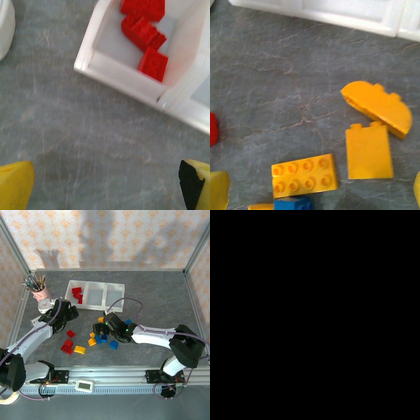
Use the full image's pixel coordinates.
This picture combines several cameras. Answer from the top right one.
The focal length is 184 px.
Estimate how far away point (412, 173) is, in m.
0.15
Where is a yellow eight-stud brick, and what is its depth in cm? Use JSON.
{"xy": [304, 174], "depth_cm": 17.2}
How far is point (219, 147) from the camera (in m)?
0.23
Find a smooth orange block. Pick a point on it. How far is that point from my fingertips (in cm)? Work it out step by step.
Where the fingertips would meet: pixel (322, 180), depth ≈ 9.3 cm
Smooth orange block: pixel (369, 152), depth ≈ 13.9 cm
Ahead = object depth − fingertip depth = 13.9 − 9.3 = 4.6 cm
Right of the fingertips ≈ 3.6 cm
Down from the fingertips ≈ -0.4 cm
Total distance = √(ahead² + right² + down²) = √(4.6² + 3.6² + (-0.4)²) = 5.9 cm
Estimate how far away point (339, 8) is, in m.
0.18
